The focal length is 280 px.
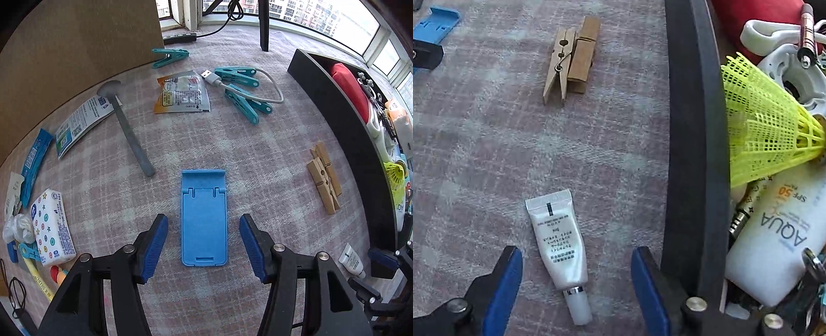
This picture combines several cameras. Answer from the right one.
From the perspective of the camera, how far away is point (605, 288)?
132 millimetres

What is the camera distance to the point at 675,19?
169 millimetres

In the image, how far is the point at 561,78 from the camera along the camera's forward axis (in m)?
0.15

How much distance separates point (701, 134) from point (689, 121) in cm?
1.9

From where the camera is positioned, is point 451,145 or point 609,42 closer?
point 451,145

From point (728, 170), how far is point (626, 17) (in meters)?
0.15

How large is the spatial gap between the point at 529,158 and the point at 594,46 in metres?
0.08

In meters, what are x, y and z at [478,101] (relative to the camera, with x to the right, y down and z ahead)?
(-0.086, -0.043, 0.152)

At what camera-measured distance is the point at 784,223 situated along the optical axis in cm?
11.6

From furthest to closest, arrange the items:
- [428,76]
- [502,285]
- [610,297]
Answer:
[428,76] > [610,297] > [502,285]

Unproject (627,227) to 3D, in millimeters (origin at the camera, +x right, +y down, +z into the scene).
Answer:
(4, 31, 143)

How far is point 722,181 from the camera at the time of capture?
10.6cm

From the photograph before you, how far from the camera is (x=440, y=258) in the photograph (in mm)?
122

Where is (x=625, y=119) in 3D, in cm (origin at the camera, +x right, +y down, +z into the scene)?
(0.4, -2.8, 16.2)

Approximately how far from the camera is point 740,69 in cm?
10.9

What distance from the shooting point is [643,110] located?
166 mm

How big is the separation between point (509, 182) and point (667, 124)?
0.10 metres

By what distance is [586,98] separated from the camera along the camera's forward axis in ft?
0.53

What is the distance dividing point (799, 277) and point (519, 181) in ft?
0.50

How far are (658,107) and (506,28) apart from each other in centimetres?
12.4

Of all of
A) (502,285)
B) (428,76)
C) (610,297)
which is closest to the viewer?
(502,285)

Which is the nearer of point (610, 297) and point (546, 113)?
point (610, 297)

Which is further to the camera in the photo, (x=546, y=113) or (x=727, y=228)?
(x=546, y=113)
